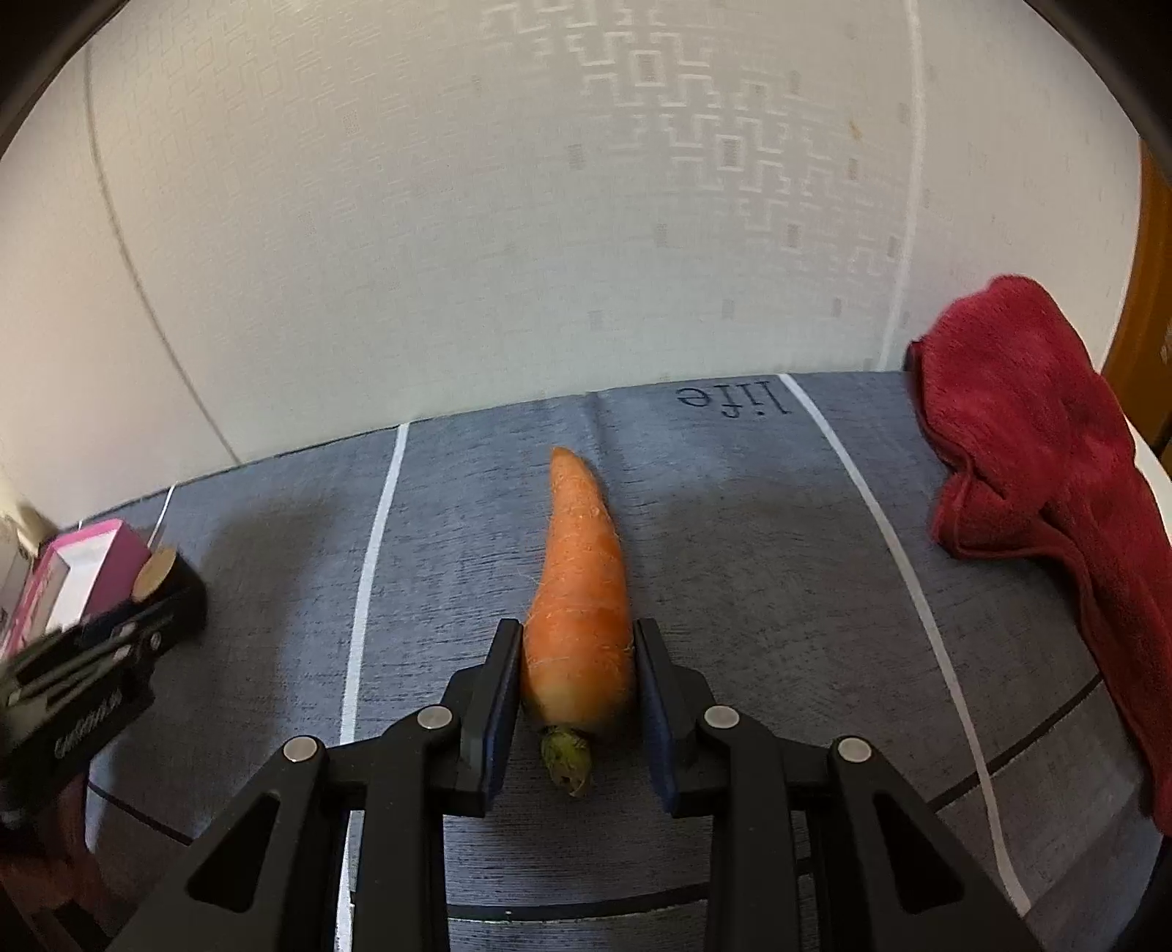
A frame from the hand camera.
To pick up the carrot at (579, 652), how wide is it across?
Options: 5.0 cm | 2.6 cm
2.6 cm
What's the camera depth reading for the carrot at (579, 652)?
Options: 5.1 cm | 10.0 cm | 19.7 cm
10.0 cm
